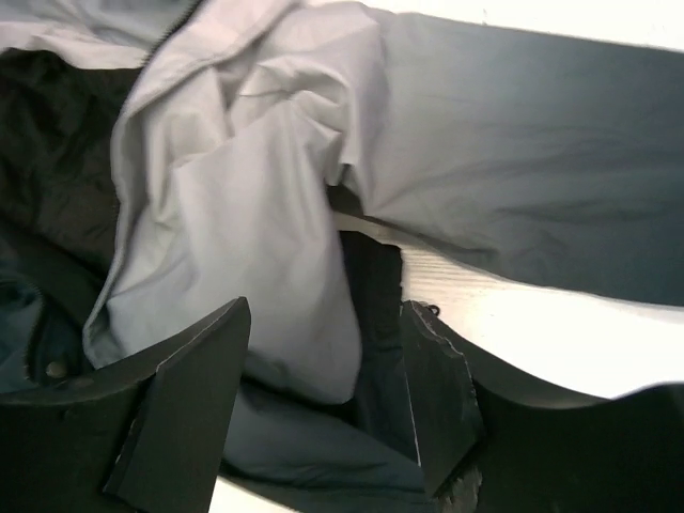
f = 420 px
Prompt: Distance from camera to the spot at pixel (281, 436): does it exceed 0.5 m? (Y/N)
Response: N

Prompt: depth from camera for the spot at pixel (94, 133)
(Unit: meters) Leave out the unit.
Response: 0.347

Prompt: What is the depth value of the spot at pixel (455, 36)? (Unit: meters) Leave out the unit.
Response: 0.319

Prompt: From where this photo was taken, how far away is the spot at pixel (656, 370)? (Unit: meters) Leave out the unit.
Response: 0.264

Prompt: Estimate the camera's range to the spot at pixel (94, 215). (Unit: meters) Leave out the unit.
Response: 0.339

